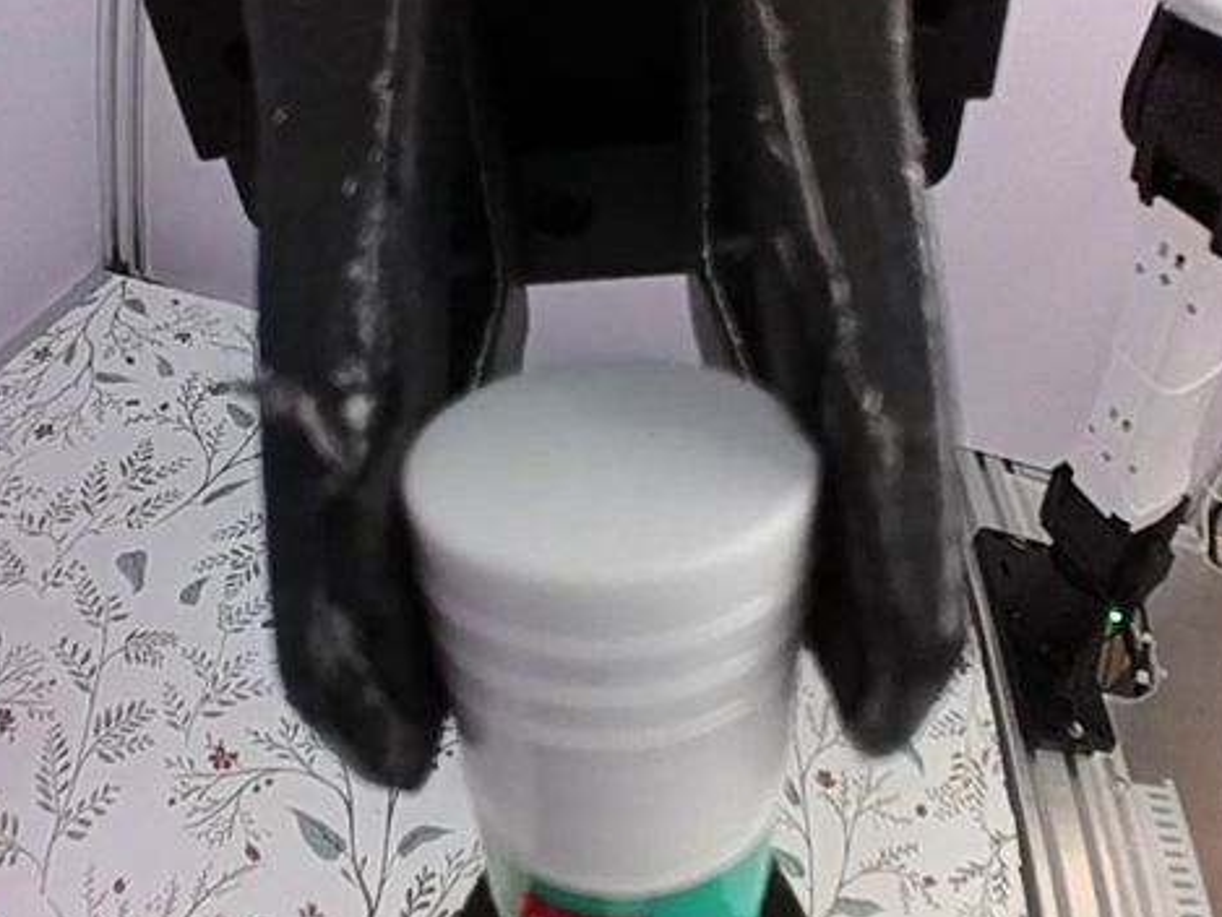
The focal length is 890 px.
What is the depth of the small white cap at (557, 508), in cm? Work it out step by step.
True span ≈ 1.8 cm
Edge pixels: (414, 527), (817, 474)
Span in pixels = √((817 − 414)² + (527 − 474)²) = 406 px
Distance = focal length × true span ÷ span in pixels = 890 × 1.8 ÷ 406 = 3.9 cm
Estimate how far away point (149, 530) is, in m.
0.453
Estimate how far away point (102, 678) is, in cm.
37.1
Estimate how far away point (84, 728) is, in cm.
34.7
